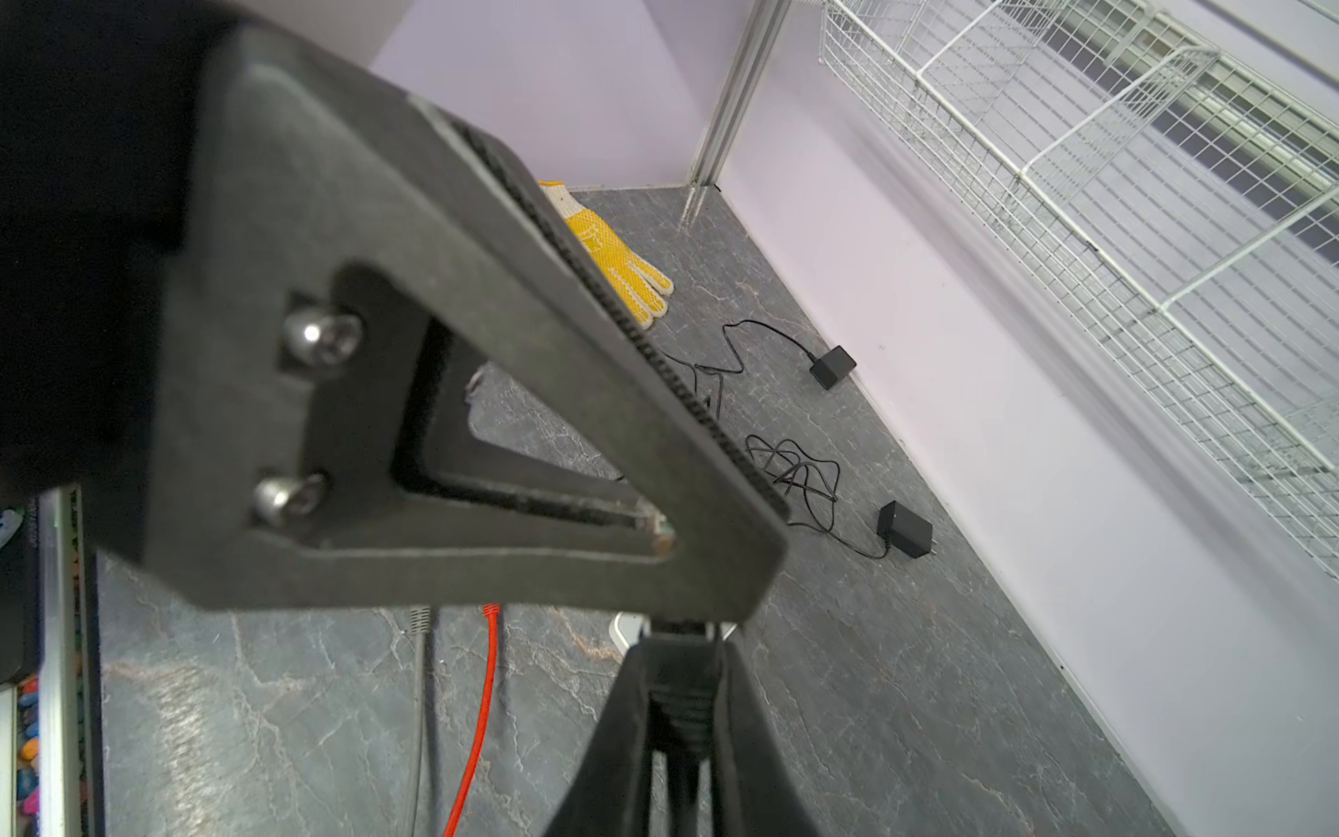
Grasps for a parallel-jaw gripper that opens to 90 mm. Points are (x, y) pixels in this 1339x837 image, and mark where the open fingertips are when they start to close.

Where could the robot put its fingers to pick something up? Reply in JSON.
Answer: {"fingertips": [[877, 500], [918, 571]]}

